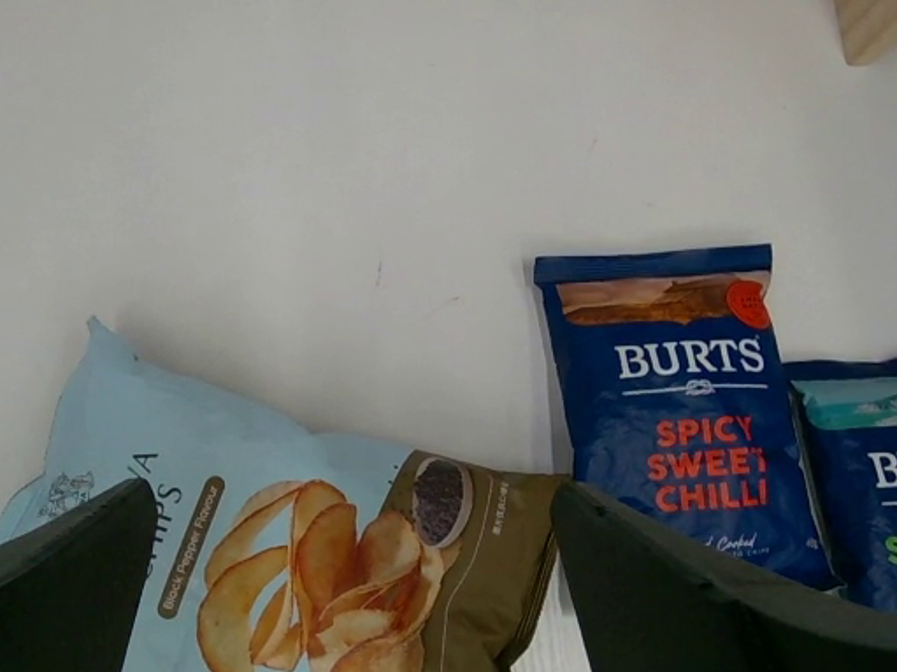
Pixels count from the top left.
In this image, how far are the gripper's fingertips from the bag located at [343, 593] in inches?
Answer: 6.0 inches
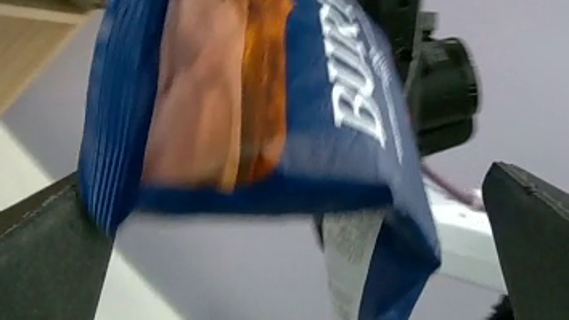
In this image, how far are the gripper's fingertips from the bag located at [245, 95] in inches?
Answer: 1.0 inches
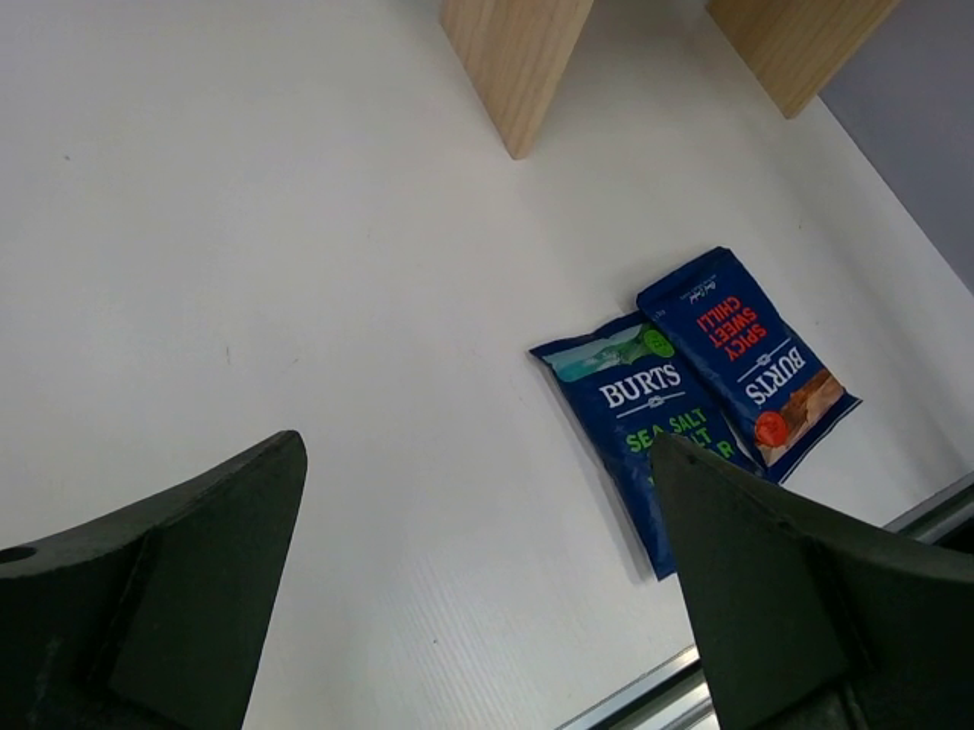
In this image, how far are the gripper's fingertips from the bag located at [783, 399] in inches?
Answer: 17.1 inches
